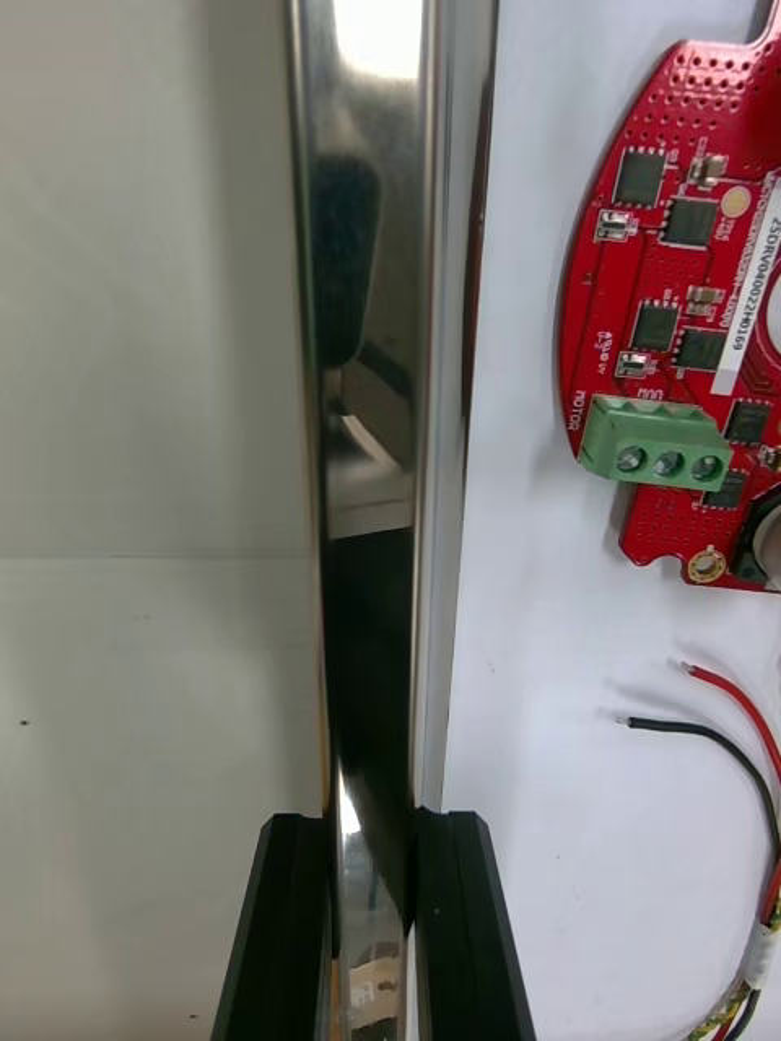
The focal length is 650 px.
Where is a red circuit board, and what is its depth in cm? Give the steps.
Location: (682, 327)
Edge pixels: (668, 49), (668, 557)
Size in the image = 557 - 49 = 508 px
True size: about 7.7 cm
Distance from the camera = focal length * true size / size in the image = 650 * 7.7 / 508 = 9.9 cm
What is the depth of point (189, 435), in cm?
9.7
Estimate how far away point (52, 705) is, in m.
0.12
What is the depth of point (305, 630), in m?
0.12
